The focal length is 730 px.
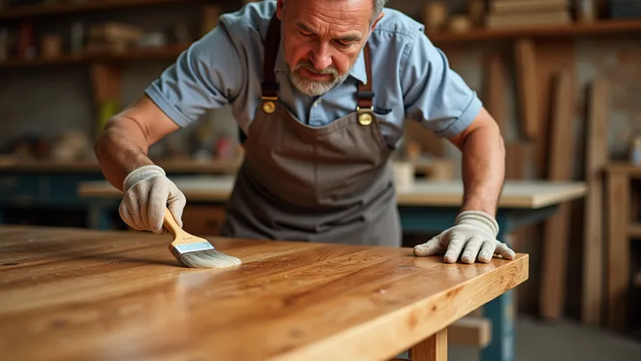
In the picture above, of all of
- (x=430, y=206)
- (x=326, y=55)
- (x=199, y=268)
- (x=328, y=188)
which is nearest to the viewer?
(x=199, y=268)

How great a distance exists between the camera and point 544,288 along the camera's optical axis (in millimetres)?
4578

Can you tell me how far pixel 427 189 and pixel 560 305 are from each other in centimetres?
191

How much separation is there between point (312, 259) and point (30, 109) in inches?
231

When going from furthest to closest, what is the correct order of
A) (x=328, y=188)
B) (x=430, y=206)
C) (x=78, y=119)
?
(x=78, y=119), (x=430, y=206), (x=328, y=188)

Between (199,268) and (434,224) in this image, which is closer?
(199,268)

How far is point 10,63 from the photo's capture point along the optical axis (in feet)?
20.7

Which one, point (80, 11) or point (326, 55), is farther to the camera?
point (80, 11)

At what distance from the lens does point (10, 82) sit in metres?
6.72

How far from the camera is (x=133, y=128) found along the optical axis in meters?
1.77

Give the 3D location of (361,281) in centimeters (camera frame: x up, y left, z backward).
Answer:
(-16, -6, -113)

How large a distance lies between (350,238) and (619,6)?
3.06 meters

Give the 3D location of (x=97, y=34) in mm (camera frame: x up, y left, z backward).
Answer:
(1149, 1757, -5824)

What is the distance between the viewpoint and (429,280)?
1151 millimetres

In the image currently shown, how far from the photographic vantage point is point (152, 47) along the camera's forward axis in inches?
222

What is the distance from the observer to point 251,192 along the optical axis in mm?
2108

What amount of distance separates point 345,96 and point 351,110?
0.14ft

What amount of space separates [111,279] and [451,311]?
53 centimetres

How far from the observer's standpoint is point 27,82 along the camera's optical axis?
661 cm

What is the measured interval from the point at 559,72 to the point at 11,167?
156 inches

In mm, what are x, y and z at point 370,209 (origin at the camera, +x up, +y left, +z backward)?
(-83, -144, -2111)

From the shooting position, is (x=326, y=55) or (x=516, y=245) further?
(x=516, y=245)

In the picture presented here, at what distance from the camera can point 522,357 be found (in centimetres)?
368
